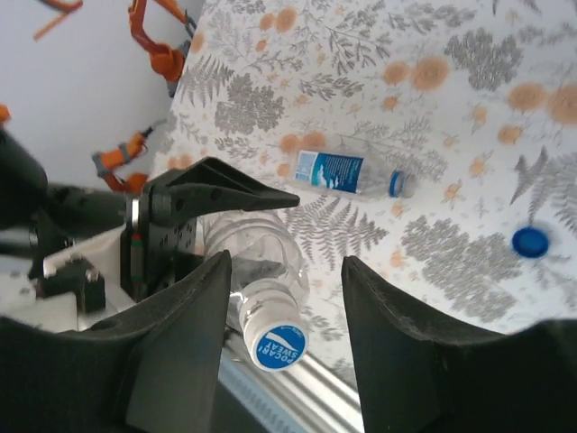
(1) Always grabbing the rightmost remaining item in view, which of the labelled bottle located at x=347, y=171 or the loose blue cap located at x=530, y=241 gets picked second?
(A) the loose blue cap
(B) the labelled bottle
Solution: B
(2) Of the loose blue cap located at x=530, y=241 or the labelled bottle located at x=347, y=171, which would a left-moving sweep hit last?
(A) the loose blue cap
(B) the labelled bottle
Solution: B
